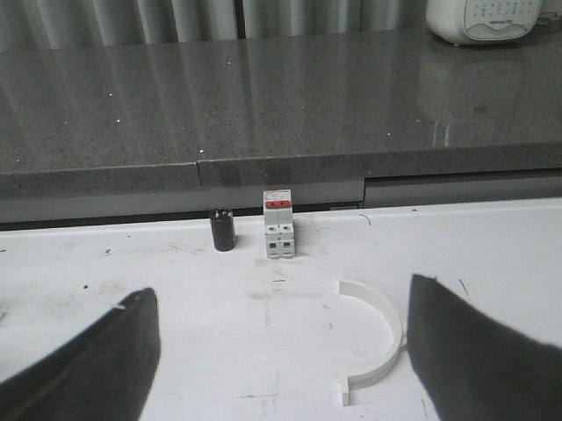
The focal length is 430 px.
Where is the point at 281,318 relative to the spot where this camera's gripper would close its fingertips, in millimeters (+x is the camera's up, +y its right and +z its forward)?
(-96, 0, 349)

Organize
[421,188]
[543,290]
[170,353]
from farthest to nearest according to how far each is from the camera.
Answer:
1. [421,188]
2. [543,290]
3. [170,353]

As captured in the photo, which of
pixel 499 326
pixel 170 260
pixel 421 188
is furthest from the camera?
pixel 421 188

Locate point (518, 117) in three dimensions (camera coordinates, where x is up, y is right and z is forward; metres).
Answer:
(0.119, 0.342, 0.620)

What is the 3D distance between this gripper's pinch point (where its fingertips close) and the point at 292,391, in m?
0.314

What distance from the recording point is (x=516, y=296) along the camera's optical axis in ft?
1.555

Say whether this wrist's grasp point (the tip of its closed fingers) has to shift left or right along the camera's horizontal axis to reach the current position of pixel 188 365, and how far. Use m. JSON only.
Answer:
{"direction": "left", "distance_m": 0.091}

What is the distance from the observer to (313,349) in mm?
432

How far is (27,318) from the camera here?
1.596 feet

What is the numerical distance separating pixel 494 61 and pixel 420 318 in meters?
0.854

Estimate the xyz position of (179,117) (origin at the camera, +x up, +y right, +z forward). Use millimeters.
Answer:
(132, -158, 693)

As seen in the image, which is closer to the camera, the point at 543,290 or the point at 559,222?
the point at 543,290

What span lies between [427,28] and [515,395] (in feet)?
3.732

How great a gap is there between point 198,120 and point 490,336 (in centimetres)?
63.6

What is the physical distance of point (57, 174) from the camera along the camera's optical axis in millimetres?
571

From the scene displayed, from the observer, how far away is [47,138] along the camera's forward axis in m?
0.655

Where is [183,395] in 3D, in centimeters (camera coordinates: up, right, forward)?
(-17.9, -8.7, 40.0)

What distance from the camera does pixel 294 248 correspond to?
55.7 centimetres

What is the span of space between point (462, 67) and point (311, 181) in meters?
0.429

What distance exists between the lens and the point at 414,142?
22.71 inches

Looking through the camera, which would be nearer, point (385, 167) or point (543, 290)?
point (543, 290)

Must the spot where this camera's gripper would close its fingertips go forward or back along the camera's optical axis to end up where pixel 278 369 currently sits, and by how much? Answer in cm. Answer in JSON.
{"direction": "forward", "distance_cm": 29.9}

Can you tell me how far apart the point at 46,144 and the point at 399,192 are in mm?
516

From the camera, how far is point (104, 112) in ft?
2.376

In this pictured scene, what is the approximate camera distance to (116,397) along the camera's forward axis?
3.52 inches

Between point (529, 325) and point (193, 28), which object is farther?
point (193, 28)

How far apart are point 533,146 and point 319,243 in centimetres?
30.0
